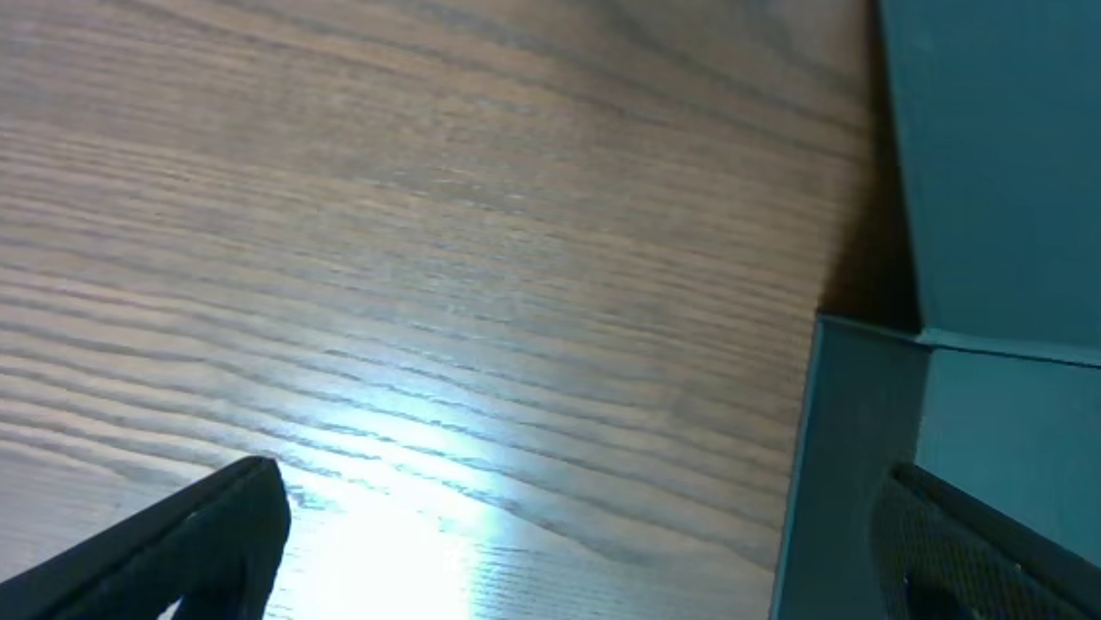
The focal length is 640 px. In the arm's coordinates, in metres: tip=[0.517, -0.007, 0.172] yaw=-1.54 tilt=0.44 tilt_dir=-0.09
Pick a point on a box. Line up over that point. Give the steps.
Box: at (1037, 112)
Where the gripper would land: (545, 338)
Gap right in the image ≈ 0.182 m
Gap up in the image ≈ 0.090 m
Image right, in the arm's axes = (cos(yaw), sin(yaw)) = (cos(-1.54), sin(-1.54)) = (0.031, -1.000)
Image up, in the arm's axes = (-sin(yaw), cos(yaw)) = (1.000, 0.031)
Move = gap right × image right + gap up × image up = 0.182 × (0.031, -1.000) + 0.090 × (1.000, 0.031) = (0.096, -0.179) m
Goal = tip + move = (0.517, -0.007) + (0.096, -0.179) = (0.613, -0.186) m
Length of the move = √(0.096² + (-0.179)²) = 0.203 m
Lined up already (within 0.02 m)? 0.203 ≥ 0.02, so no
